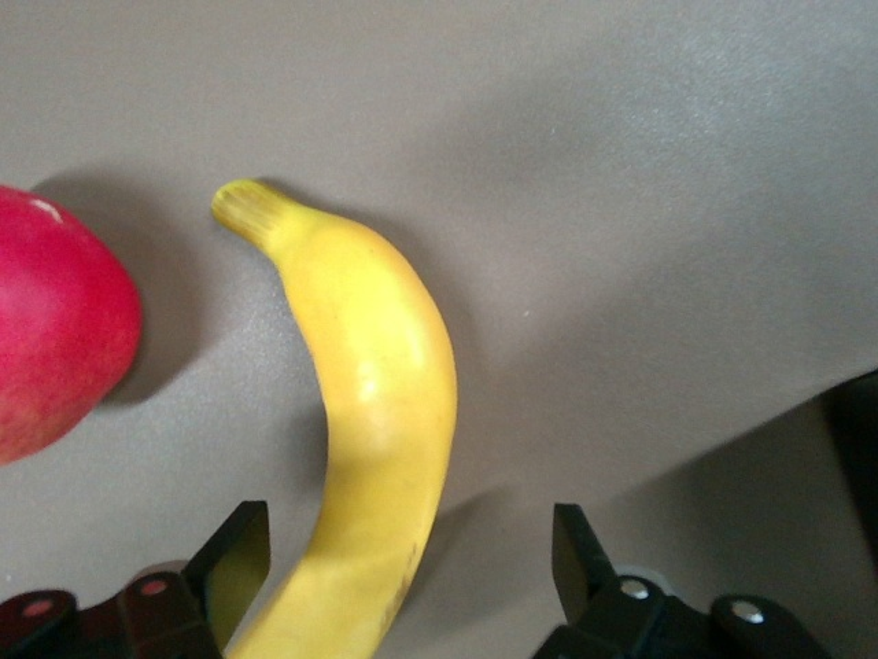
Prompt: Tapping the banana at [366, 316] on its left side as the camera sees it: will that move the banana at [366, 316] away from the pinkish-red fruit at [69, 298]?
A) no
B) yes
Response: B

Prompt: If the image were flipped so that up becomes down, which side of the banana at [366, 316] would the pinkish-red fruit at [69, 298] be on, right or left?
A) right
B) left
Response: B

